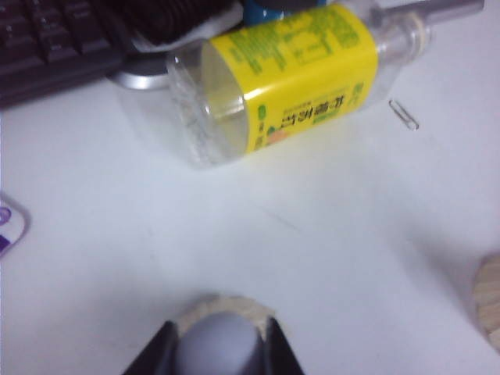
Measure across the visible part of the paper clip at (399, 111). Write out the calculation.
Physical size ≈ 2.9 cm
Opposite edges: (389, 100), (417, 130)
Apparent size = √((417 - 389)² + (130 - 100)²) = 41 px
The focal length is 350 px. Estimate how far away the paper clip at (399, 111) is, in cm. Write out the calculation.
Depth = focal length × physical size / apparent size = 350 × 2.9 / 41 = 24.8 cm
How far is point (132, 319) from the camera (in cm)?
16.8
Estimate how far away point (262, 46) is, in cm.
18.2
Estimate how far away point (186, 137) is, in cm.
21.8
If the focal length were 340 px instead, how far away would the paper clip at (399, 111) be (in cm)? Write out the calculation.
Depth = focal length × physical size / apparent size = 340 × 2.9 / 41 = 24.0 cm
